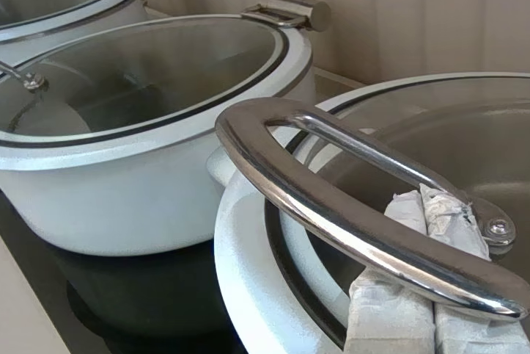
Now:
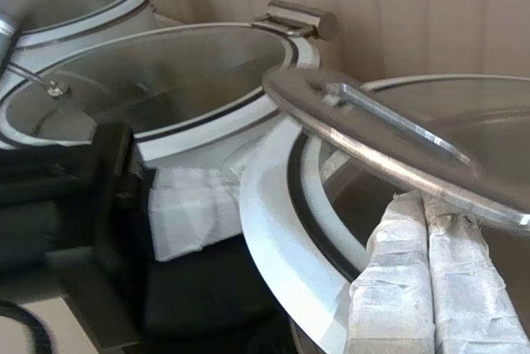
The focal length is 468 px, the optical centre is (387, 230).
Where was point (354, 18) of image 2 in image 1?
[348, 8]
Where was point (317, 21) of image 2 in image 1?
[309, 12]
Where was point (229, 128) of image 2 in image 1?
[217, 122]
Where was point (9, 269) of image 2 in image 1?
moved
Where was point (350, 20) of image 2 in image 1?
[345, 11]
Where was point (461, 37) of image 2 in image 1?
[460, 26]
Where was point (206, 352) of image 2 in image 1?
out of view
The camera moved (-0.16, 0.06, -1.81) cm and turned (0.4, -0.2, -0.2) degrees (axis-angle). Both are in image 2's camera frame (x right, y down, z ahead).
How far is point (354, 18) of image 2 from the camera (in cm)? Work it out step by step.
In image 1: (348, 8)
Lens distortion: small
Corrected for the turn = (348, 8) rotated by (-0.4, 0.2, 0.2) degrees = (351, 12)
Disparity in y = 12 − 18 = -6 px, too small to triangulate
Depth ≈ 54.6 cm
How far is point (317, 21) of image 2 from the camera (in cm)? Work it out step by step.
In image 1: (309, 12)
Lens distortion: small
Corrected for the turn = (309, 12) rotated by (-0.4, 0.2, 0.2) degrees = (312, 16)
Disparity in x = 312 − 317 = -5 px, too small to triangulate
Depth ≈ 55.7 cm
